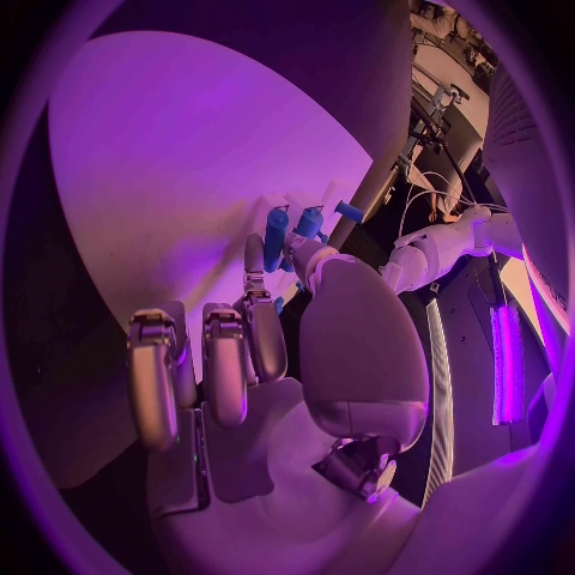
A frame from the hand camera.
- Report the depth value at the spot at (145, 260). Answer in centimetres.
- About 6.6 cm from the camera.
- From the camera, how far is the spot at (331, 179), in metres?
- Approximately 0.172 m.
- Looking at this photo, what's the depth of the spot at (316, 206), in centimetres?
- That's 14.6 cm.
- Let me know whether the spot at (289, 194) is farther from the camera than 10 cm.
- Yes.
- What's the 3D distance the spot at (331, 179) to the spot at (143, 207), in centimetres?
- Estimated: 18.5 cm.
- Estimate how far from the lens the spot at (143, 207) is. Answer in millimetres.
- The spot at (143, 207) sits about 51 mm away.
